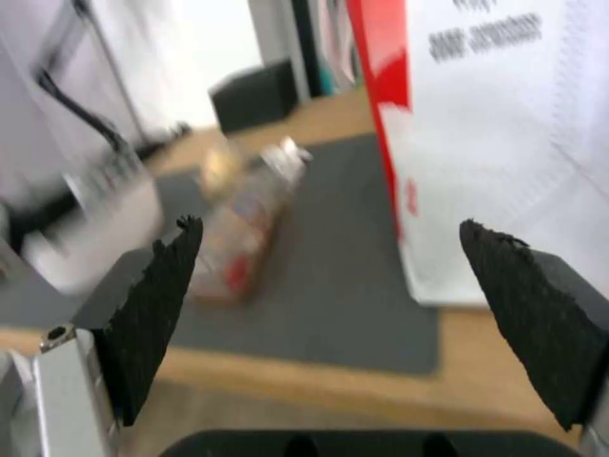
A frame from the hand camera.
Q: From the camera, how far is pixel (244, 72)?
A. 89.8 cm
B. 18.4 cm
C. 52.9 cm
D. 31.2 cm
A: A.
Q: camera to pixel (330, 364) distance pls
A. 27.6 cm
B. 45.5 cm
A: A.
Q: Q: distance between pixel (463, 348) and pixel (175, 138)?
A. 203.8 cm
B. 98.7 cm
C. 420.7 cm
A: B.
Q: How far is pixel (463, 348) from where the picture was taken?
A. 73.9 cm
B. 24.9 cm
C. 42.9 cm
A: B.
Q: how far apart pixel (330, 364) and pixel (369, 264)
A. 18.2 cm
B. 32.2 cm
C. 5.9 cm
D. 10.3 cm
A: D.
